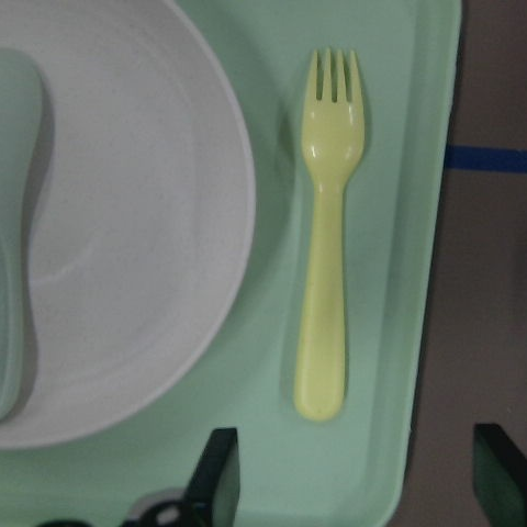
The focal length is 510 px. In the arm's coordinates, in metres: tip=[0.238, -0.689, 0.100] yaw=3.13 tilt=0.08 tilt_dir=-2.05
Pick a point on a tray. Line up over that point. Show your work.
Tray: at (334, 472)
Spot straight below the gripper: (336, 381)
Error right in the picture ≈ -0.001 m
Error up in the picture ≈ -0.053 m
Picture right, in the arm's axes = (cos(yaw), sin(yaw)) = (cos(3.13), sin(3.13)) = (-1.000, 0.012)
Picture up, in the arm's axes = (-sin(yaw), cos(yaw)) = (-0.012, -1.000)
Move = error right * picture right + error up * picture up = -0.001 * (-1.000, 0.012) + (-0.053) * (-0.012, -1.000) = (0.002, 0.053) m
Goal = tip + move = (0.238, -0.689) + (0.002, 0.053) = (0.240, -0.636) m
Length of the move = sqrt(0.002^2 + 0.053^2) = 0.053 m
Already lined up (within 0.02 m)? 0.053 >= 0.02, so no
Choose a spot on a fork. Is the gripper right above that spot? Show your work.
Fork: at (332, 118)
Spot straight below the gripper: (336, 381)
Error right in the picture ≈ 0.000 m
Error up in the picture ≈ 0.122 m
Picture right, in the arm's axes = (cos(yaw), sin(yaw)) = (cos(3.13), sin(3.13)) = (-1.000, 0.012)
Picture up, in the arm's axes = (-sin(yaw), cos(yaw)) = (-0.012, -1.000)
Move = error right * picture right + error up * picture up = 0.000 * (-1.000, 0.012) + 0.122 * (-0.012, -1.000) = (-0.001, -0.122) m
Goal = tip + move = (0.238, -0.689) + (-0.001, -0.122) = (0.237, -0.811) m
Length of the move = sqrt((-0.001)^2 + (-0.122)^2) = 0.122 m
Lined up (within 0.02 m)? 0.122 >= 0.02, so no
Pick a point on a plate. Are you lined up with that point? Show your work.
Plate: at (142, 189)
Spot straight below the gripper: (336, 381)
Error right in the picture ≈ -0.092 m
Error up in the picture ≈ 0.093 m
Picture right, in the arm's axes = (cos(yaw), sin(yaw)) = (cos(3.13), sin(3.13)) = (-1.000, 0.012)
Picture up, in the arm's axes = (-sin(yaw), cos(yaw)) = (-0.012, -1.000)
Move = error right * picture right + error up * picture up = -0.092 * (-1.000, 0.012) + 0.093 * (-0.012, -1.000) = (0.091, -0.094) m
Goal = tip + move = (0.238, -0.689) + (0.091, -0.094) = (0.329, -0.783) m
Length of the move = sqrt(0.091^2 + (-0.094)^2) = 0.131 m
Lined up (within 0.02 m)? 0.131 >= 0.02, so no
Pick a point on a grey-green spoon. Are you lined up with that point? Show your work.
Grey-green spoon: at (2, 90)
Spot straight below the gripper: (336, 381)
Error right in the picture ≈ -0.151 m
Error up in the picture ≈ 0.138 m
Picture right, in the arm's axes = (cos(yaw), sin(yaw)) = (cos(3.13), sin(3.13)) = (-1.000, 0.012)
Picture up, in the arm's axes = (-sin(yaw), cos(yaw)) = (-0.012, -1.000)
Move = error right * picture right + error up * picture up = -0.151 * (-1.000, 0.012) + 0.138 * (-0.012, -1.000) = (0.149, -0.140) m
Goal = tip + move = (0.238, -0.689) + (0.149, -0.140) = (0.387, -0.829) m
Length of the move = sqrt(0.149^2 + (-0.140)^2) = 0.204 m
Lined up (within 0.02 m)? 0.204 >= 0.02, so no
